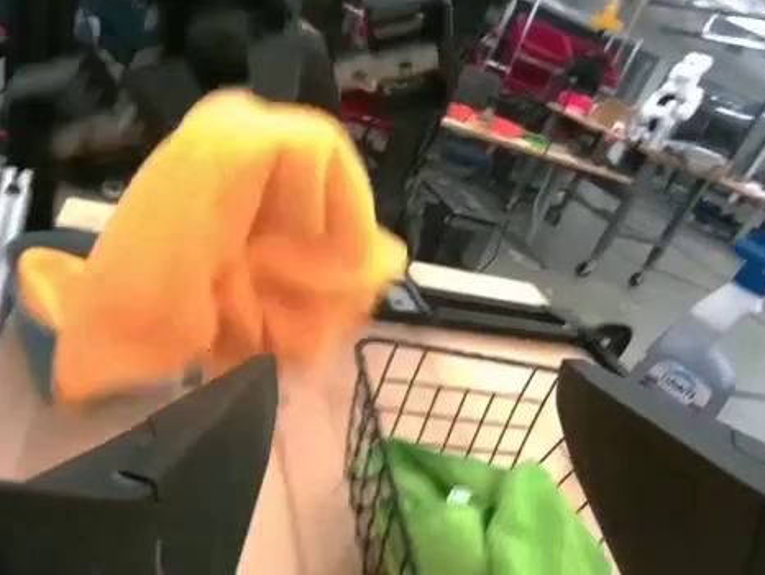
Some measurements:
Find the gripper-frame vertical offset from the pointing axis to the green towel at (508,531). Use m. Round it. Go 0.19m down.
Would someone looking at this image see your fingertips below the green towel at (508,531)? No.
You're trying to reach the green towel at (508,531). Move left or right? Easy: right.
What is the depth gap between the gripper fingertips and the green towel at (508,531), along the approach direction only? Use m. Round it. Around 0.14m forward.
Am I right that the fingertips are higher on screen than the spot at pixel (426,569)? Yes.
